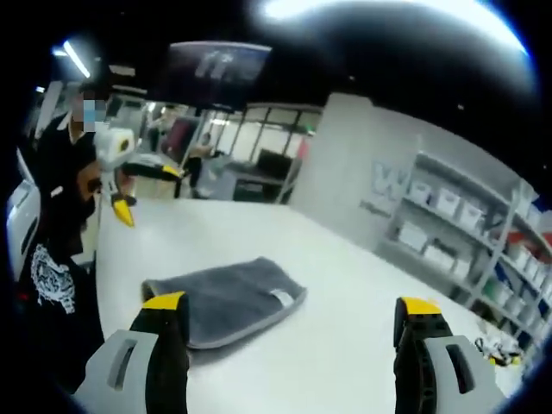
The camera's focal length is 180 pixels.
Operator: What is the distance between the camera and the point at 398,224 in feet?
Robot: 6.7 feet
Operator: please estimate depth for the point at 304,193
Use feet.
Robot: 9.9 feet
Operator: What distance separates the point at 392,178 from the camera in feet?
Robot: 7.7 feet
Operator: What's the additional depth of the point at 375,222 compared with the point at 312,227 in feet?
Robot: 4.6 feet
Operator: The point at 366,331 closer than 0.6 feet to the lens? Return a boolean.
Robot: false
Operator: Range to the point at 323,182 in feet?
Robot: 9.4 feet
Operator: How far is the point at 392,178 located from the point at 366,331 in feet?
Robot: 8.3 feet
